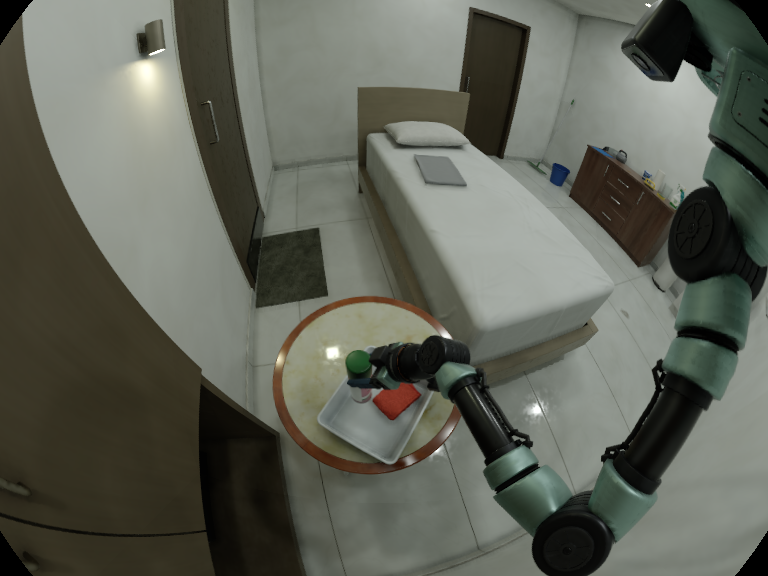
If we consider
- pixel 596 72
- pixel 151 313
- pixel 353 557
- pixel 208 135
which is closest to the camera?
pixel 151 313

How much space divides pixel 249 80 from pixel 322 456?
2.721 metres

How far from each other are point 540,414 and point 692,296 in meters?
1.439

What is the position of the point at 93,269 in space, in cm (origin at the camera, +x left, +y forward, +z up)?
(44.2, 24.6, 2.8)

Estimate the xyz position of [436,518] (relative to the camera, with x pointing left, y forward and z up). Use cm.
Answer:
(-23.5, 90.6, -103.3)

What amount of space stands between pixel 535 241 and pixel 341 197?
6.177 feet

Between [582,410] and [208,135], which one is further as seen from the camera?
[582,410]

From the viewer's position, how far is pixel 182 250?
2.644 ft

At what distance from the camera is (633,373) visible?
1.338m

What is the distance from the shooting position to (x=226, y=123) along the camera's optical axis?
127.3cm

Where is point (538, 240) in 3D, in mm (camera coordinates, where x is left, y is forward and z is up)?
(-763, 1192, 235)

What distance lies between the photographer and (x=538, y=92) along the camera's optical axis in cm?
275.4

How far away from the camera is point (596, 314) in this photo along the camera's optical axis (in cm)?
169.1

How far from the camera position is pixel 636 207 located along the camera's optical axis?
1.979m

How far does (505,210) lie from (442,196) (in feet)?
1.166

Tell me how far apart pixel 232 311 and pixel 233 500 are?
941mm

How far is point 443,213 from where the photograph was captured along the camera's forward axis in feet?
4.200

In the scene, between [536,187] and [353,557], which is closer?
[353,557]

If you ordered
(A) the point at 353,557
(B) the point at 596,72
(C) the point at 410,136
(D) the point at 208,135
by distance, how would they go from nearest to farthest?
(A) the point at 353,557 → (D) the point at 208,135 → (C) the point at 410,136 → (B) the point at 596,72

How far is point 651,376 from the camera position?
1.302 meters

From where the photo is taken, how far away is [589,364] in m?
1.416

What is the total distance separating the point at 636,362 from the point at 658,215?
161.6cm

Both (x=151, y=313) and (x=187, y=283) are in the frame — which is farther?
(x=187, y=283)
